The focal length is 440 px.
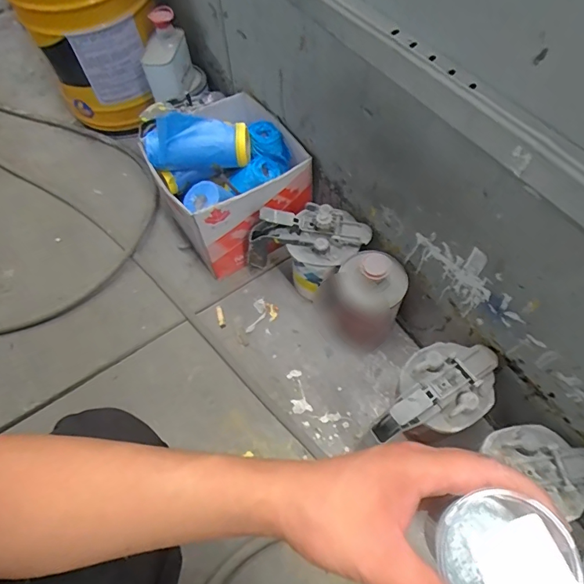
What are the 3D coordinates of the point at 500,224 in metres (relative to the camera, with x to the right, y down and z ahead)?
(0.210, -0.068, 0.447)

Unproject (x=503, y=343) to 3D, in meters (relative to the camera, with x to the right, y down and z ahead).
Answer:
(0.258, 0.064, 0.543)

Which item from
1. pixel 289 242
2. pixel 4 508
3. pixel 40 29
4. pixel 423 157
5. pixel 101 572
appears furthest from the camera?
pixel 40 29

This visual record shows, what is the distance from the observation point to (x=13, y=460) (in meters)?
0.27

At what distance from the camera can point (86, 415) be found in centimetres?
39.2

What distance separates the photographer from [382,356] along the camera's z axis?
0.72 meters

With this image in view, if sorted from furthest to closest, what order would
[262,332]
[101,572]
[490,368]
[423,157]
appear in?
[262,332]
[490,368]
[423,157]
[101,572]

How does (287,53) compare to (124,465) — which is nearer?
(124,465)

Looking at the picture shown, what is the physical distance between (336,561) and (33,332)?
712mm

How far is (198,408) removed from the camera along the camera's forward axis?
0.69 meters

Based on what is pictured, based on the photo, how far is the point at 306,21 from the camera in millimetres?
514

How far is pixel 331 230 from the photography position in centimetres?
64.6

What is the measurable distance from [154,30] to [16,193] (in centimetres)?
42.2

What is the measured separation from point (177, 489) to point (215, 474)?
23mm

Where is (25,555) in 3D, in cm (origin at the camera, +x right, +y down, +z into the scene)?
(-15.9, 15.7, 26.5)

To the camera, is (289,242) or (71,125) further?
(71,125)

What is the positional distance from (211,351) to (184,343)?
49mm

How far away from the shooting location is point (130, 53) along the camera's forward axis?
869mm

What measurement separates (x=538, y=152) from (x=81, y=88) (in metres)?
0.94

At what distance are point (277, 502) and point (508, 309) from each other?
376 millimetres

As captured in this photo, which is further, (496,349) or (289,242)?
(289,242)

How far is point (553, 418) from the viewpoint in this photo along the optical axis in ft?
1.75

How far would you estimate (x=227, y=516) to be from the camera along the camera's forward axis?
25.5 cm
